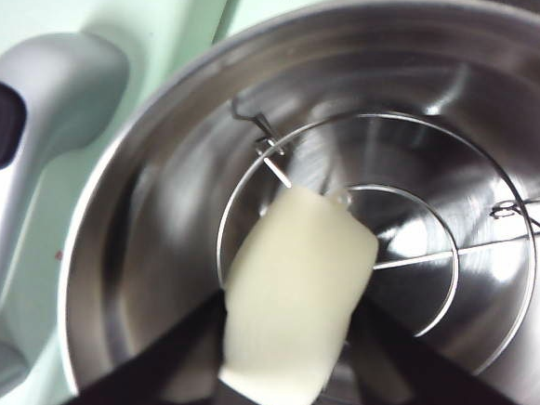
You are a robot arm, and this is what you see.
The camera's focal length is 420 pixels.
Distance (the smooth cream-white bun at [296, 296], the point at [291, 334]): 0.009m.
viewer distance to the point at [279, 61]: 0.101m.
